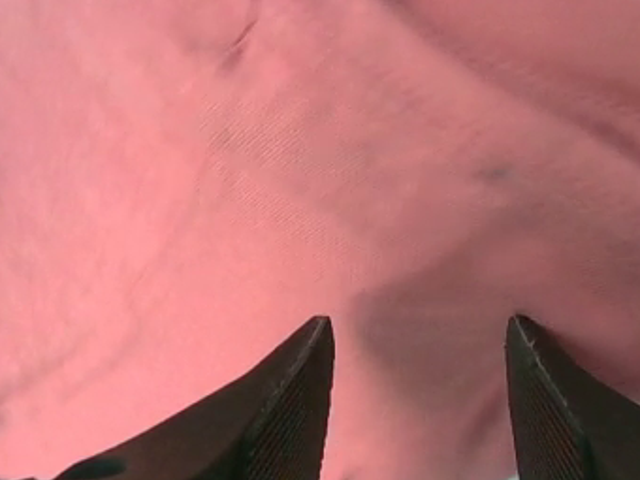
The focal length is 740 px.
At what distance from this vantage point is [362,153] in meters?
0.154

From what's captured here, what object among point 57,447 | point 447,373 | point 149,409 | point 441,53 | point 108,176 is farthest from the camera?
point 57,447

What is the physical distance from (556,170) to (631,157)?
0.014 m

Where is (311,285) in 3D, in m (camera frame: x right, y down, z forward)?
(-0.001, 0.010, 0.173)

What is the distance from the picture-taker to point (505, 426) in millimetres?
158

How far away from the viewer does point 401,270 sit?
0.159 meters

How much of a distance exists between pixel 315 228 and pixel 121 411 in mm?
98

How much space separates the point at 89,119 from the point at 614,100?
0.422 ft

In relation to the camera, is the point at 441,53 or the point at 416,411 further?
the point at 416,411

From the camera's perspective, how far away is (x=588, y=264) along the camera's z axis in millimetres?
135

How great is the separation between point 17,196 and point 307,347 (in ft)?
0.416

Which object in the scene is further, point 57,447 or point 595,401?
point 57,447

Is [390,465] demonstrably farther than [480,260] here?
Yes

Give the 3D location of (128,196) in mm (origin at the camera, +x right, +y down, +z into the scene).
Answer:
(-47, -11, 195)

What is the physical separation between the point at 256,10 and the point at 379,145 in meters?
0.038

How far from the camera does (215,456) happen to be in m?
0.082

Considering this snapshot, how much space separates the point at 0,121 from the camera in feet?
0.692

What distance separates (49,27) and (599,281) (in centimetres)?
14.3

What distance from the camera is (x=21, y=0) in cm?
19.2

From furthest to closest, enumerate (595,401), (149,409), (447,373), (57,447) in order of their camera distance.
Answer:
(57,447)
(149,409)
(447,373)
(595,401)

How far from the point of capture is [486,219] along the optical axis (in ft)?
0.472

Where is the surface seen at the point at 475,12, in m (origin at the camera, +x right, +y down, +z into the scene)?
(0.028, -0.042, 0.132)

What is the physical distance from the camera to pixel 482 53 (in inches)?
5.25
